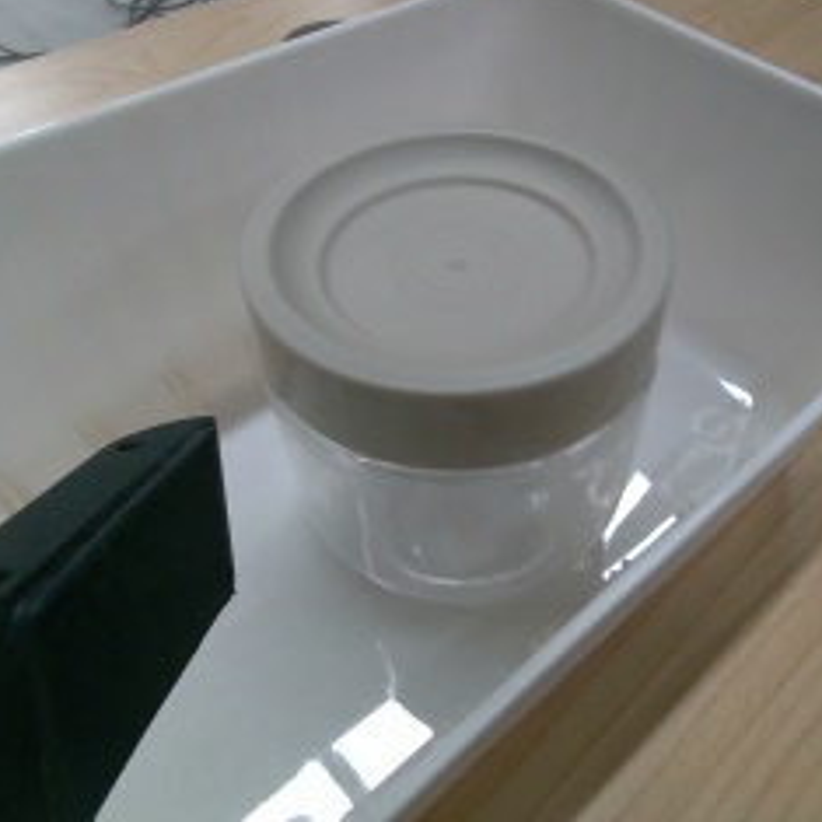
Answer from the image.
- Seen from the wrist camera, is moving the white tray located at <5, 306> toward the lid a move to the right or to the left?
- Right.
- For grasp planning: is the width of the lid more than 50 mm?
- Yes.
